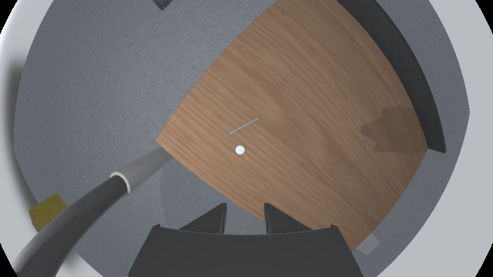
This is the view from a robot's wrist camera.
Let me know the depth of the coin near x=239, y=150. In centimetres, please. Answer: about 41.3 cm
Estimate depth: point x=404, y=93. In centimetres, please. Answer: about 40.4 cm
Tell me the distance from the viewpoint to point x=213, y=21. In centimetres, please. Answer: about 112.2 cm
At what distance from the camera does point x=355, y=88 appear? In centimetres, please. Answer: about 39.7 cm
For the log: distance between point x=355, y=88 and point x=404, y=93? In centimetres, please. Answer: about 26.5 cm
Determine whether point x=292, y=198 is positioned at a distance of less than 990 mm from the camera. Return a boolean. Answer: true
